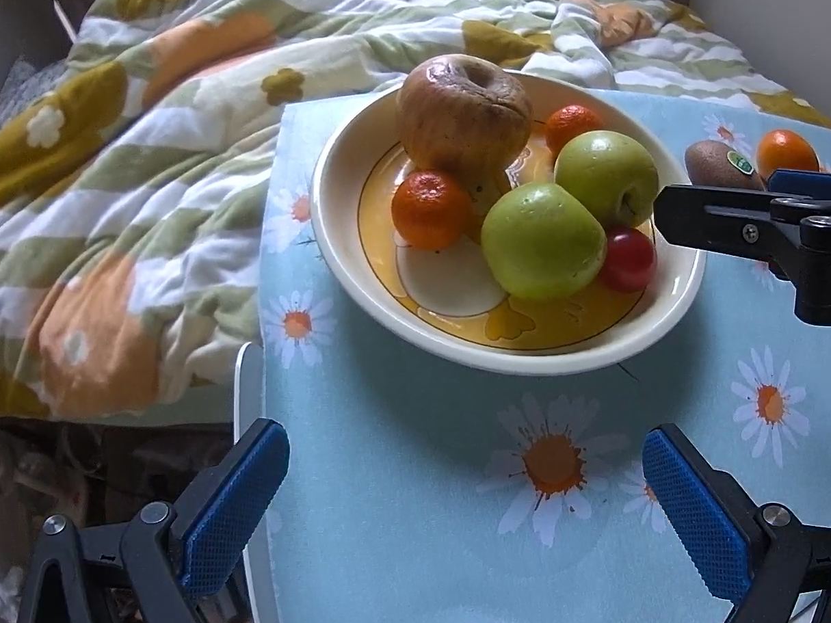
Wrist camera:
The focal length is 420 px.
- more distant: the white bowl at (366, 136) or the red cherry tomato at (628, 269): the white bowl
- width of the green apple at (544, 247): 4.9 cm
- the kiwi at (708, 161) observed depth: 23.4 cm
- viewer distance to the green apple at (544, 247): 15.6 cm
